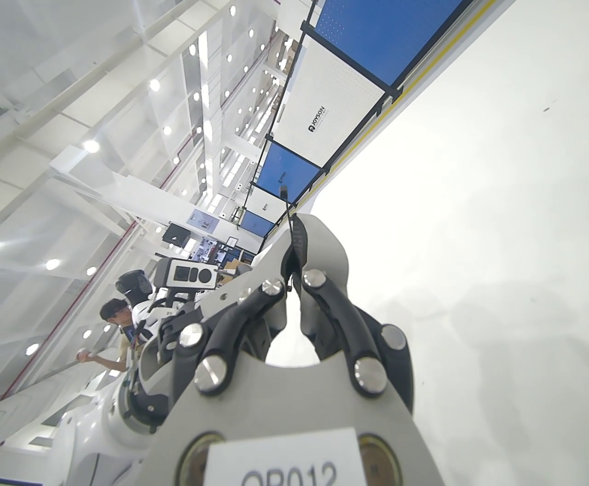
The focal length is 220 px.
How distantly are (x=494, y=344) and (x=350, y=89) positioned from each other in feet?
8.762

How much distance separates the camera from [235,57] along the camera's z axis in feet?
22.936

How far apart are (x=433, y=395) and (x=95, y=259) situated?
8.167 meters

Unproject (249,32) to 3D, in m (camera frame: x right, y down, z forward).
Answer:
(-1.654, -6.859, 7.039)

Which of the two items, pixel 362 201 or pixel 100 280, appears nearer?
pixel 362 201

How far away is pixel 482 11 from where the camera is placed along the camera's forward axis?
4.531 ft

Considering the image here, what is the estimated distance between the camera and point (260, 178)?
404.6 cm

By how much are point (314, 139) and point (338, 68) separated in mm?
904

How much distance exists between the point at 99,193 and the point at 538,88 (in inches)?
258.68

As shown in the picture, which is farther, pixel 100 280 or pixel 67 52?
pixel 100 280

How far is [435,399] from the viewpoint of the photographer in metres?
0.147

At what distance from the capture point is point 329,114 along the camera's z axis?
2.523 meters

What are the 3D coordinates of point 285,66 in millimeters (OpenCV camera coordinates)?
(-421, -5813, 7191)

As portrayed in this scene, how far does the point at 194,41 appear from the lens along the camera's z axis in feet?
18.918

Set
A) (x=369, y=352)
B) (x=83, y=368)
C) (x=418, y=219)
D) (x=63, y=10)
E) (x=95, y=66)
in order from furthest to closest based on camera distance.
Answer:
(x=83, y=368), (x=95, y=66), (x=63, y=10), (x=418, y=219), (x=369, y=352)

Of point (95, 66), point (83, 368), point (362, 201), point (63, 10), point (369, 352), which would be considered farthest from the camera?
point (83, 368)

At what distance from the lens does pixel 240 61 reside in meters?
7.067

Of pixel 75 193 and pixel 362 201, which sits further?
pixel 75 193

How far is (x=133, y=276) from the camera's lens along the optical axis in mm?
1585

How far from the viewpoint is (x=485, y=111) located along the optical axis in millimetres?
223

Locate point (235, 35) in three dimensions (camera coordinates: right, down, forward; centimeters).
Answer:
(-204.6, -655.4, 681.5)

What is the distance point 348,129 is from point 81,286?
7852 millimetres

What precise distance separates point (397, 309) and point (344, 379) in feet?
0.583
